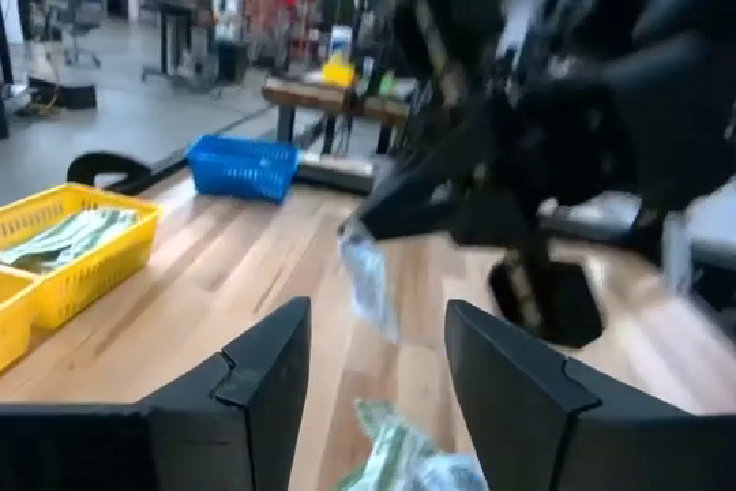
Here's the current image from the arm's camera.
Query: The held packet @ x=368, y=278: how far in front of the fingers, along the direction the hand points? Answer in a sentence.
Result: Ignoring sideways offset, the held packet @ x=368, y=278 is ahead of the fingertips along the gripper's axis by 3.0 in.
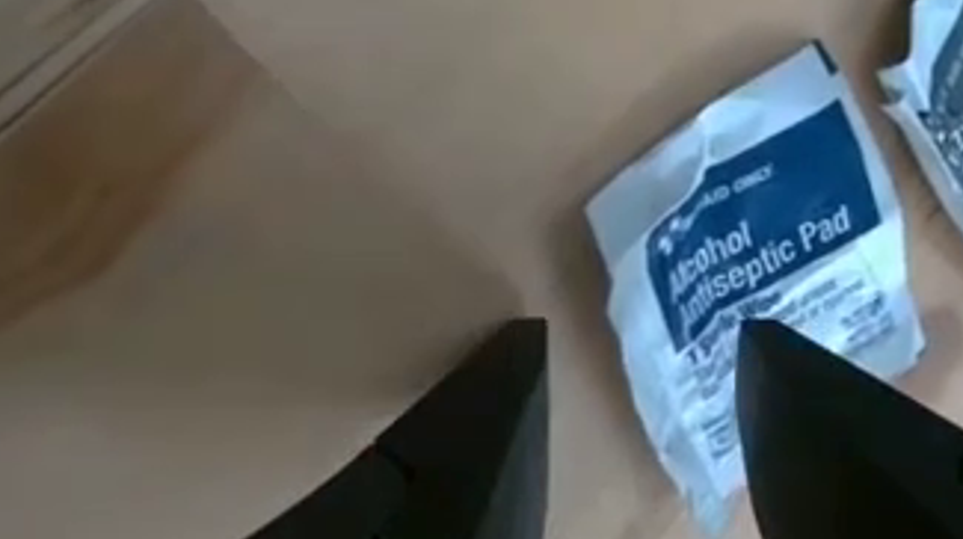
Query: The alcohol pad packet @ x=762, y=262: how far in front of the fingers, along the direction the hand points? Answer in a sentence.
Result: Ignoring sideways offset, the alcohol pad packet @ x=762, y=262 is ahead of the fingertips along the gripper's axis by 0.6 in.
